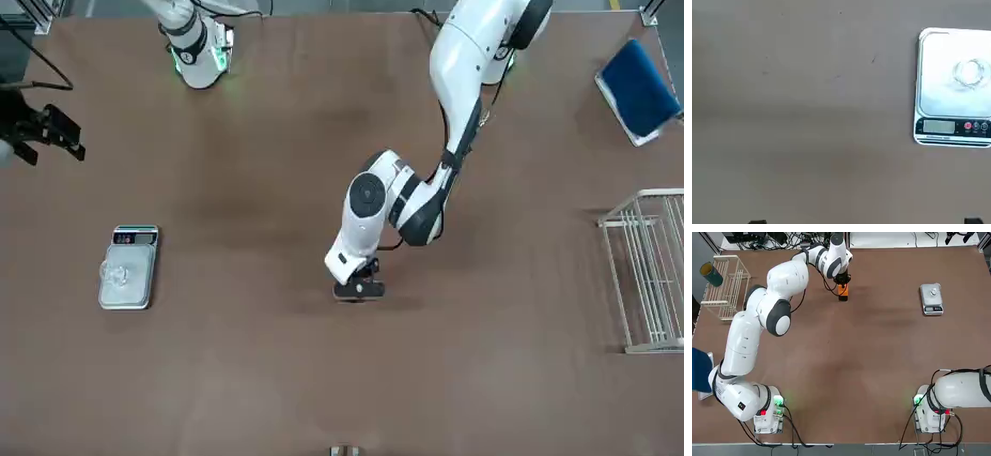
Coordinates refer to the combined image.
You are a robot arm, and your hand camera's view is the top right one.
The Euclidean distance from the gripper fingertips to the scale at (955, 126) is 18 inches.
